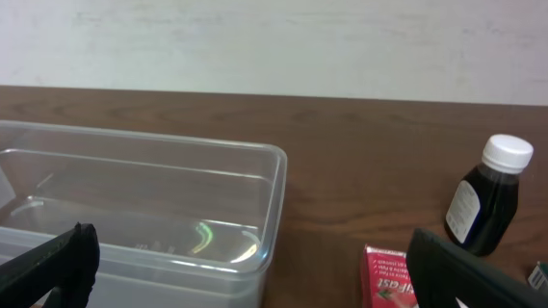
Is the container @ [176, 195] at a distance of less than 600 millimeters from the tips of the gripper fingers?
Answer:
yes
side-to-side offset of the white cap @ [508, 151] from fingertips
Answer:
right 202 millimeters
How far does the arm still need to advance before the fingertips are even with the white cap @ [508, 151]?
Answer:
approx. 148 millimeters
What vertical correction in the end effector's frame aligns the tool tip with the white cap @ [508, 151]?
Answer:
down 41 millimeters
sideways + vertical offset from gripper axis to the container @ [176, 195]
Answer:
left 80 millimeters, down 120 millimeters
